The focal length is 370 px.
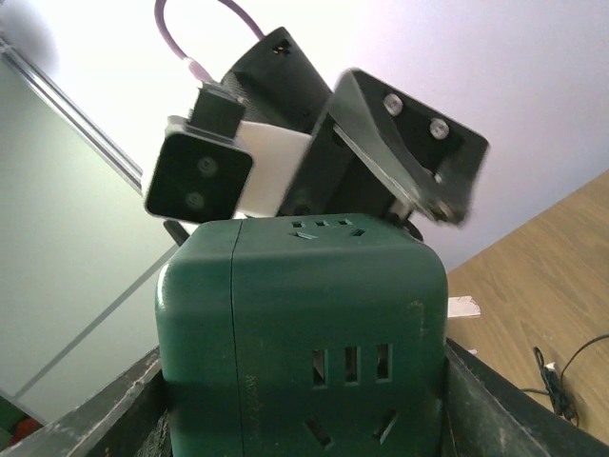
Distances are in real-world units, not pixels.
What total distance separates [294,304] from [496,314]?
57.3 centimetres

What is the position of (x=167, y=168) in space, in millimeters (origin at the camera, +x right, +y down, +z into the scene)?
(-56, -25, 151)

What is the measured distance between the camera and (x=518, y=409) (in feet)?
0.201

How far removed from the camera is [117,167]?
0.755m

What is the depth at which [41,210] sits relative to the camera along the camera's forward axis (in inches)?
32.50

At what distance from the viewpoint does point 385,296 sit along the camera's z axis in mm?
73

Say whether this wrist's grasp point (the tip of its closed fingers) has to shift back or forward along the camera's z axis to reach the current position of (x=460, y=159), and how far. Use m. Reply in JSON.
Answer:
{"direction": "forward", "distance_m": 0.045}

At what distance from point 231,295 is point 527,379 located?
493 millimetres

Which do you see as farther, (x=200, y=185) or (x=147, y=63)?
(x=147, y=63)

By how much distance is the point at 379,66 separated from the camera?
63.7 cm

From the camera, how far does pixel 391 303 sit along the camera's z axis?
0.240 ft

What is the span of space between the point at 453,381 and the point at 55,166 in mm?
912

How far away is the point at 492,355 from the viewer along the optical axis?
50.4 centimetres

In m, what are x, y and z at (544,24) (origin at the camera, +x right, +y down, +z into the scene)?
(0.381, -0.329, 0.588)

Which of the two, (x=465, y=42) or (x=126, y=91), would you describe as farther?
(x=126, y=91)

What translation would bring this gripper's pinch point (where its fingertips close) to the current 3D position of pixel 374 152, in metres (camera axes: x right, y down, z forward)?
(0.022, -0.058, 0.026)

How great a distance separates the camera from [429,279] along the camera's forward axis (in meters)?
0.075

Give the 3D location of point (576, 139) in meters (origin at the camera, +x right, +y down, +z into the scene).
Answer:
(0.475, -0.159, 0.648)

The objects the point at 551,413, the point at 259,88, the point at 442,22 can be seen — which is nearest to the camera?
the point at 551,413

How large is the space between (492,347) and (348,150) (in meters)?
0.467

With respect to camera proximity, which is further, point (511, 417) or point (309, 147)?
point (309, 147)

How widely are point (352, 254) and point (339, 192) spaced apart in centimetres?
10.1

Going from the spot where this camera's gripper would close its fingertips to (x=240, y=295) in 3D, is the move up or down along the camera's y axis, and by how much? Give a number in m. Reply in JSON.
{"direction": "up", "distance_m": 0.021}

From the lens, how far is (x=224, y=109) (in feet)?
0.511

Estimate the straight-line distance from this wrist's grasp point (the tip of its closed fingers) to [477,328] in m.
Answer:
0.543

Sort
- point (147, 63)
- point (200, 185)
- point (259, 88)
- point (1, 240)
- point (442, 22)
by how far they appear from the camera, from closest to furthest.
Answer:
point (200, 185) → point (259, 88) → point (442, 22) → point (147, 63) → point (1, 240)

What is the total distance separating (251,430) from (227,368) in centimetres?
1.4
